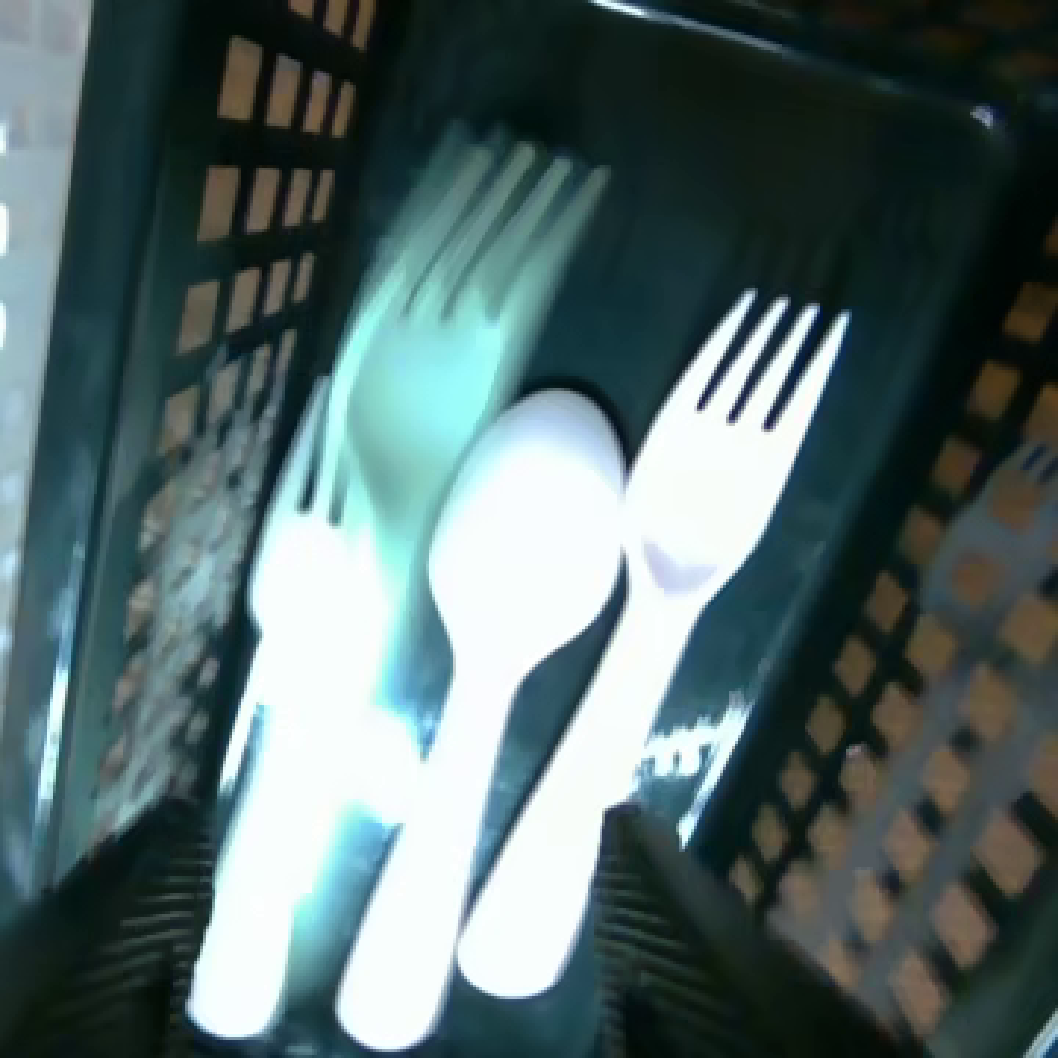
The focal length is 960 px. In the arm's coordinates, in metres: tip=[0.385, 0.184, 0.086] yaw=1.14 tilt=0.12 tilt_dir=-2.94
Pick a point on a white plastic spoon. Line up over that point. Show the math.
White plastic spoon: pixel (527, 542)
Where the gripper would land: (432, 569)
Error right in the image ≈ 0.017 m
Error up in the image ≈ 0.006 m
Image right, in the arm's axes = (cos(yaw), sin(yaw)) = (cos(1.14), sin(1.14)) = (0.418, 0.909)
Image up, in the arm's axes = (-sin(yaw), cos(yaw)) = (-0.909, 0.418)
Move = error right · image right + error up · image up = 0.017 · (0.418, 0.909) + 0.006 · (-0.909, 0.418) = (0.002, 0.018) m
New position = tip + move = (0.385, 0.184) + (0.002, 0.018) = (0.387, 0.202) m
Length of the move = √(0.002² + 0.018²) = 0.018 m
Lined up to begin with (within 0.02 m)? 0.018 < 0.02, so yes
